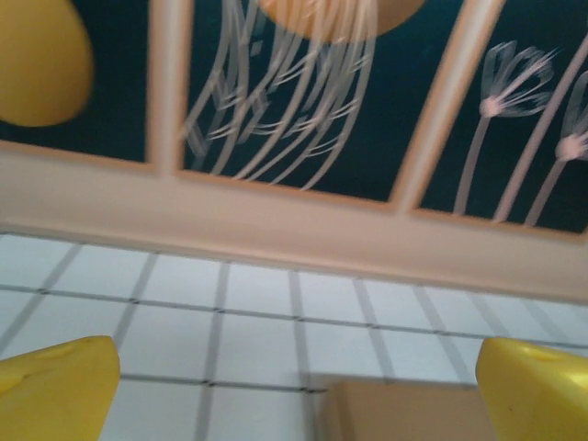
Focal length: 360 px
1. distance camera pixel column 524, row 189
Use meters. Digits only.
0.548
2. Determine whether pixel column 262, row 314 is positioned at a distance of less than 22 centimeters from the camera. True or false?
false
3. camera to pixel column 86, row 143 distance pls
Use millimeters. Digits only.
470
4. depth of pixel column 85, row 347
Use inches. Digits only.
3.2
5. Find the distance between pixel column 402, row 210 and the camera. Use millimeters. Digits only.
551
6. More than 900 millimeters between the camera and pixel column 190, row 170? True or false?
false
